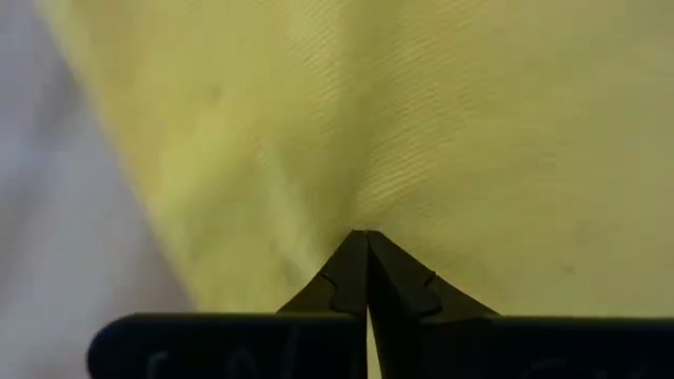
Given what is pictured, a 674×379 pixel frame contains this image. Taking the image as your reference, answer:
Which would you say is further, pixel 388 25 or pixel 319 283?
pixel 388 25

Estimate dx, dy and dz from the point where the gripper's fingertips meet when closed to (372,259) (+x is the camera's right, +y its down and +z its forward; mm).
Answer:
(-2, -2, -23)

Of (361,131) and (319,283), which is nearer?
(319,283)

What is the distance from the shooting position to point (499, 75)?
0.097 m

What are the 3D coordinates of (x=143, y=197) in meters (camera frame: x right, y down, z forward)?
(-0.068, 0.002, 0.117)

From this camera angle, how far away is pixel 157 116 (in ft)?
0.369

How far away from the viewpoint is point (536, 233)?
0.101 m

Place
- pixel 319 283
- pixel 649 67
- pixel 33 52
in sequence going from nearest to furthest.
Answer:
1. pixel 319 283
2. pixel 649 67
3. pixel 33 52

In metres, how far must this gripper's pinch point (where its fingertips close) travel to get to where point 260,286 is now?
0.039

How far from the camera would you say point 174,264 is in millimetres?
119

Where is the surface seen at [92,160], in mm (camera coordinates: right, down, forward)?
(-90, -12, 122)

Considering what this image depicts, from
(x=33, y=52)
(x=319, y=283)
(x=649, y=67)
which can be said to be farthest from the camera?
(x=33, y=52)

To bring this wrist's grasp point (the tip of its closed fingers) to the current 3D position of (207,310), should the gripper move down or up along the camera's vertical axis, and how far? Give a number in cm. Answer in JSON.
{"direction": "down", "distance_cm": 2.2}

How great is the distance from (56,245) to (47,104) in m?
0.053

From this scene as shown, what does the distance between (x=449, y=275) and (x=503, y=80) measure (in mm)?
60

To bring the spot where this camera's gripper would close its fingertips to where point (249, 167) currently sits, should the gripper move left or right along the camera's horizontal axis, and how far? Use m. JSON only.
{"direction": "left", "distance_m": 0.039}

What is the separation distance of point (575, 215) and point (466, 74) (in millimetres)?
52

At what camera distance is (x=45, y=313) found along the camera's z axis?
134 millimetres

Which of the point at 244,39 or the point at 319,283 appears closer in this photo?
the point at 319,283

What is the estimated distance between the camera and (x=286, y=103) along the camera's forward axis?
4.15 inches

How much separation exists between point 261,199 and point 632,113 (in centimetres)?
11.0

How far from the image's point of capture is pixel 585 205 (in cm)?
9.8

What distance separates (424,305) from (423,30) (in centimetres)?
7.7

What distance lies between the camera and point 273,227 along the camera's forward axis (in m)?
0.111

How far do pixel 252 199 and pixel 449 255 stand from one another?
0.065 metres

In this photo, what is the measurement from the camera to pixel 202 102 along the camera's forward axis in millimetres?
110

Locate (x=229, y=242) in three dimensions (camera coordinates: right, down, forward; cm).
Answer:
(-3.7, 1.7, 11.4)
